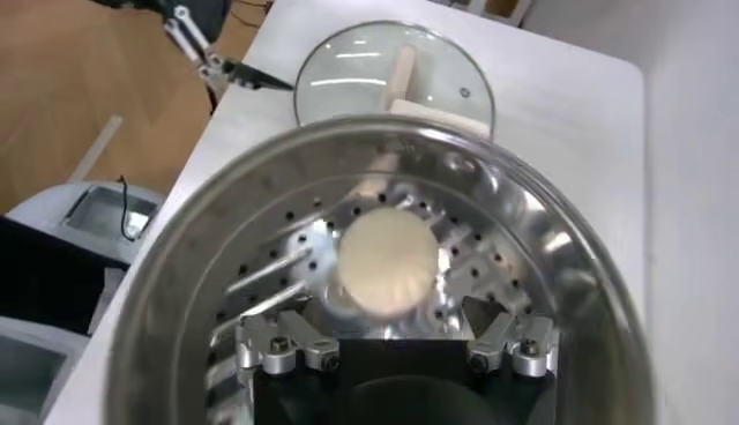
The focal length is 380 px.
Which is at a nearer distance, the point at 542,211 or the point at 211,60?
the point at 542,211

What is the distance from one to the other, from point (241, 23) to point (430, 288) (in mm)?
1526

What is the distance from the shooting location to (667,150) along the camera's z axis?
1.696ft

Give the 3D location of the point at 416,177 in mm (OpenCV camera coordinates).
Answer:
(36, -31, 318)

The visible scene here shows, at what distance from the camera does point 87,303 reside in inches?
32.10

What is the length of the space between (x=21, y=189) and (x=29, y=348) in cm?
63.4

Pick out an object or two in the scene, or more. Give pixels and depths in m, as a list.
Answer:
- baozi (387, 265): 0.259 m
- tray (267, 278): 0.290 m

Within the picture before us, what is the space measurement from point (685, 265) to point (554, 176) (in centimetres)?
17.9

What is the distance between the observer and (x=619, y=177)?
0.531 m

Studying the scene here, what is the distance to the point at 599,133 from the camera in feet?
1.824

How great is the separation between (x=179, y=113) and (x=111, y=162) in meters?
0.274

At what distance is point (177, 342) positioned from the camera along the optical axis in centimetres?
25.4

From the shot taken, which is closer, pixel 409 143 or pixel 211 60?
pixel 409 143

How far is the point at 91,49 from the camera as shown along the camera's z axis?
4.573 feet

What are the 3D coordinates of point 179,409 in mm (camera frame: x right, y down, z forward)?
(-127, 127, 244)

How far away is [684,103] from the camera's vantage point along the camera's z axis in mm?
513

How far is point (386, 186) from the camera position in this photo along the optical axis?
32.2cm
